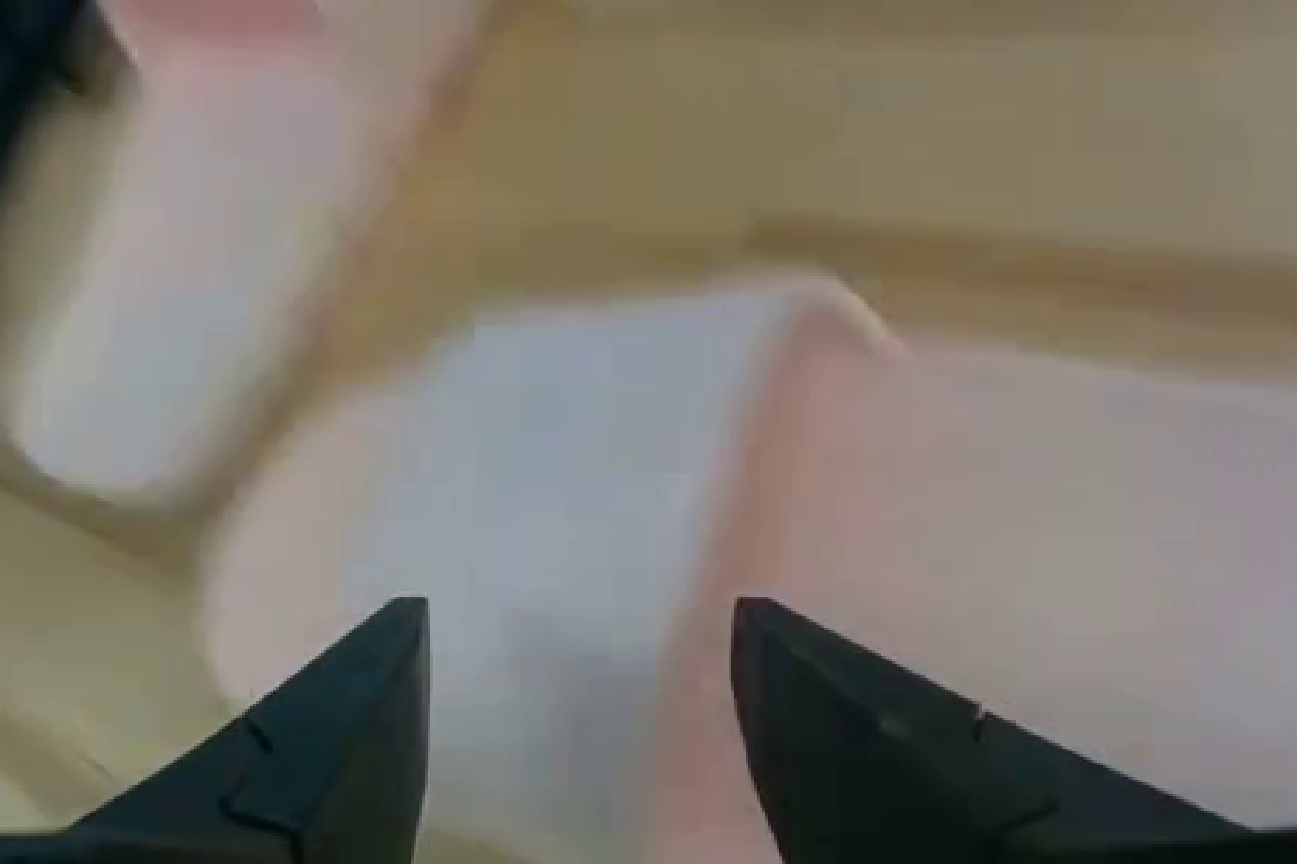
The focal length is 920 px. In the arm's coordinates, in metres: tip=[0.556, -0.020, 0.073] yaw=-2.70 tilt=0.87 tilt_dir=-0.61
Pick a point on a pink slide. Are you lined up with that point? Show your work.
Pink slide: pixel (1112, 541)
Spot straight below the gripper: (777, 709)
Error right in the picture ≈ 0.058 m
Error up in the picture ≈ 0.024 m
Picture right, in the arm's axes = (cos(yaw), sin(yaw)) = (cos(-2.70), sin(-2.70)) = (-0.904, -0.427)
Picture up, in the arm's axes = (-sin(yaw), cos(yaw)) = (0.427, -0.904)
Move = error right · picture right + error up · picture up = 0.058 · (-0.904, -0.427) + 0.024 · (0.427, -0.904) = (-0.042, -0.046) m
Goal = tip + move = (0.556, -0.020) + (-0.042, -0.046) = (0.514, -0.066) m
Distance to move = √((-0.042)² + (-0.046)²) = 0.062 m
Lined up (within 0.02 m)? 0.062 ≥ 0.02, so no
